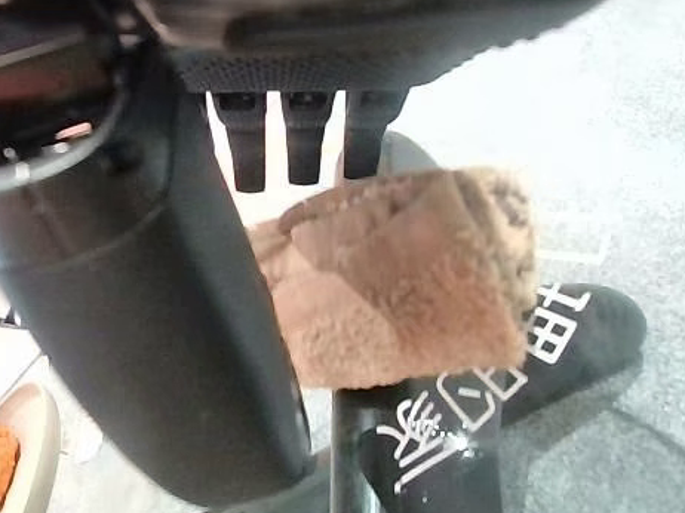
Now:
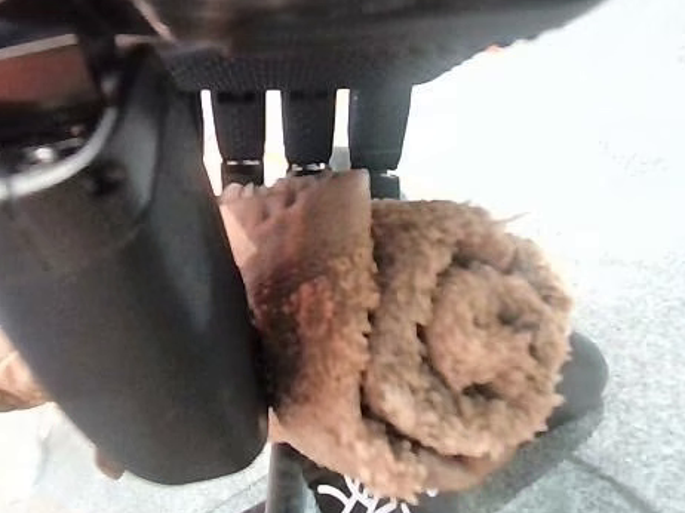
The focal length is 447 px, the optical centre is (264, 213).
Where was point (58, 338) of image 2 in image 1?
moved
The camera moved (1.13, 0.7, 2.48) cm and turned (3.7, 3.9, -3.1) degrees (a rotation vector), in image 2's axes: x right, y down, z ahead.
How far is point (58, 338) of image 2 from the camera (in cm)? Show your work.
Same point in image 1: it moved, so can't triangulate
Depth ≈ 6.1 cm
